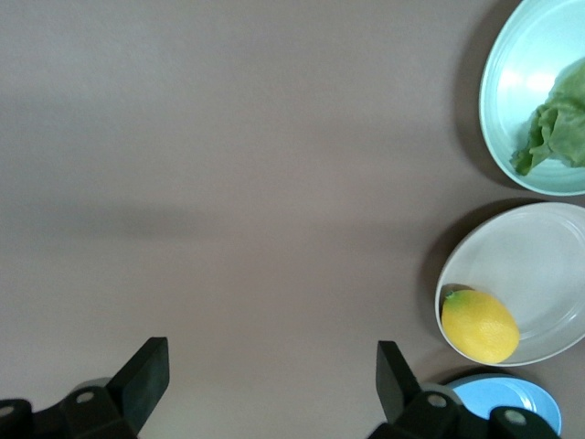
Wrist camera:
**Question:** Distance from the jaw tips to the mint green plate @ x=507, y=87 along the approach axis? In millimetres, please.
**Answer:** 171 millimetres.

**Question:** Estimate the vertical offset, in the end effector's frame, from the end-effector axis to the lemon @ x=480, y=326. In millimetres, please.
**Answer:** 55 millimetres down.

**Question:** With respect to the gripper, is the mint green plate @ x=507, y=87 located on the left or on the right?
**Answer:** Right.

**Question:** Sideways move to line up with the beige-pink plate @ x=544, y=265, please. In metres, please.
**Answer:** 0.281 metres right.

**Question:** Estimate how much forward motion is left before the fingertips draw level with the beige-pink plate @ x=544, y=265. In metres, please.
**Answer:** 0.219 metres.

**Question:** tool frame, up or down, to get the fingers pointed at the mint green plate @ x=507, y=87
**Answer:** Up.

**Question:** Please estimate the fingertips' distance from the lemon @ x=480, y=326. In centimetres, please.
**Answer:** 26.6 centimetres.

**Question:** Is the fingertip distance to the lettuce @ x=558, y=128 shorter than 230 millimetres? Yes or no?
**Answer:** No.

